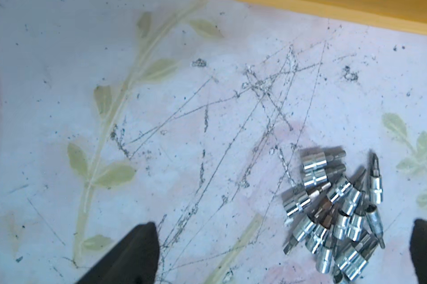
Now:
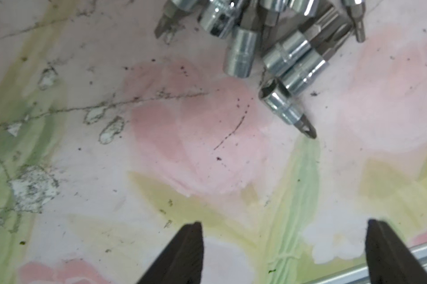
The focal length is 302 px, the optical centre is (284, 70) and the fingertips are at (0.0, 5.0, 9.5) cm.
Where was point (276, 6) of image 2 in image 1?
[340, 236]
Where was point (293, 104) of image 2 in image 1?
out of view
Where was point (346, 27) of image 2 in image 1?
[375, 241]
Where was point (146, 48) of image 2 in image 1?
[277, 257]
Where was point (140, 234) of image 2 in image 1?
out of view
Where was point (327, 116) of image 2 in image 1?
out of view
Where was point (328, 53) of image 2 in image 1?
[367, 256]
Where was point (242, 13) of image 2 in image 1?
[325, 240]
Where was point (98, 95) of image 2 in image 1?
out of view
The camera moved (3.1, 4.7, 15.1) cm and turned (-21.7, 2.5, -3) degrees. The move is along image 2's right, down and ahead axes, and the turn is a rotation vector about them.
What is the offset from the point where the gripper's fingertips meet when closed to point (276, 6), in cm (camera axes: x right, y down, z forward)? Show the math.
Same point in image 1: (340, 236)
Lens distortion: small, but non-square pixels can throw off triangulation
Depth: about 10.4 cm
Right of the camera = (x - centre x) * depth / focal length = (276 - 284) * 10.4 / 302 = -0.3 cm
Down from the camera = (y - centre y) * depth / focal length = (6 - 70) * 10.4 / 302 = -2.2 cm
From the fingertips = (right, down, depth) - fingertips = (-0.3, -2.2, 10.4) - (0.0, 5.0, 9.5) = (-0.3, -7.2, 0.9) cm
Between the fingers? no
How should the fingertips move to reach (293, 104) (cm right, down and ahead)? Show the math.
Same point in image 1: out of view, so can't triangulate
Depth: about 12.5 cm
Right of the camera = (x - centre x) * depth / focal length = (293 - 284) * 12.5 / 302 = 0.4 cm
Down from the camera = (y - centre y) * depth / focal length = (104 - 70) * 12.5 / 302 = 1.4 cm
From the fingertips = (right, down, depth) - fingertips = (0.4, 1.4, 12.5) - (0.0, 5.0, 9.5) = (0.4, -3.6, 3.0) cm
Between the fingers? no
